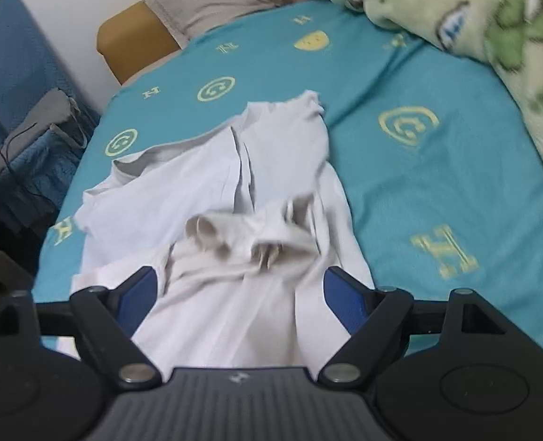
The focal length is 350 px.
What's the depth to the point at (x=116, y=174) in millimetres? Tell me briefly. 421 mm, roughly.
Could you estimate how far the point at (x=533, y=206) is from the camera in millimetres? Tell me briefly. Estimated at 239 mm.
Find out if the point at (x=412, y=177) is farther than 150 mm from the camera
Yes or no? yes
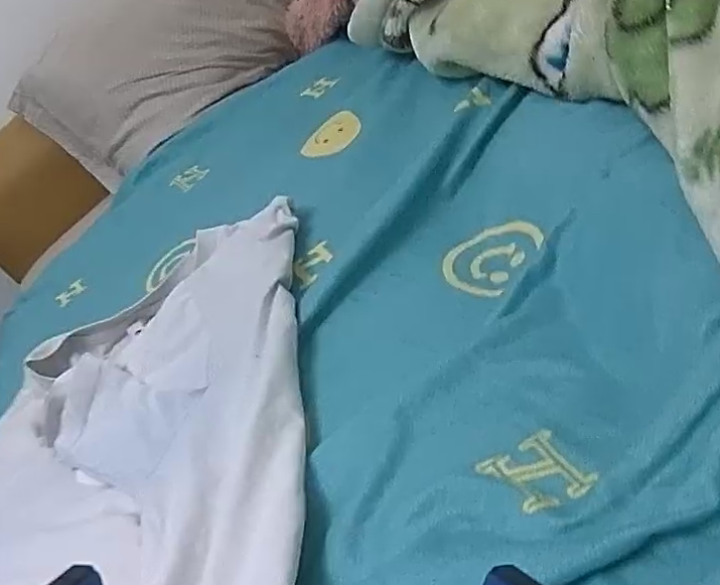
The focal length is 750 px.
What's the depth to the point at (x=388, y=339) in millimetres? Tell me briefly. 459 mm, roughly.
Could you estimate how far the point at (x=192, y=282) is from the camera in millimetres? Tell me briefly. Estimated at 594 mm.
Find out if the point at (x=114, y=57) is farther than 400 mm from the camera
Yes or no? yes
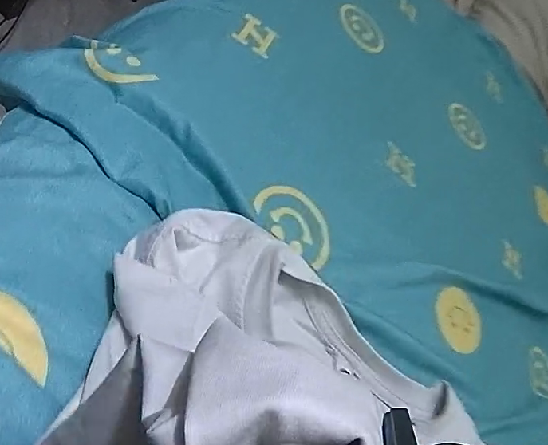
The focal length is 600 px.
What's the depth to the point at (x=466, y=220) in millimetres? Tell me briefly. 640 mm, roughly.
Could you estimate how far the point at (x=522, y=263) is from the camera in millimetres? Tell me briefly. Estimated at 691 mm.
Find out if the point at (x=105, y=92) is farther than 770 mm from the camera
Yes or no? no
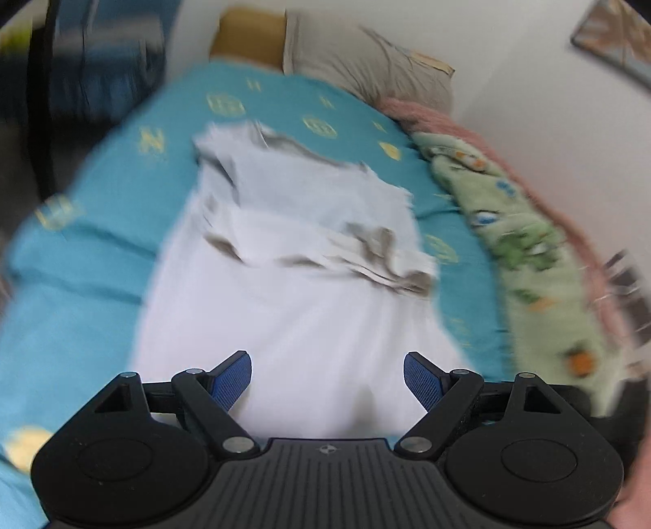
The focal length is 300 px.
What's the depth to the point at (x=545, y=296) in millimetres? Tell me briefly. 426 mm, roughly.
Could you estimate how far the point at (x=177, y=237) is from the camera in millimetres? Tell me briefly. Estimated at 245 mm.
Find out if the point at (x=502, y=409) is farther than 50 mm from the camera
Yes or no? yes
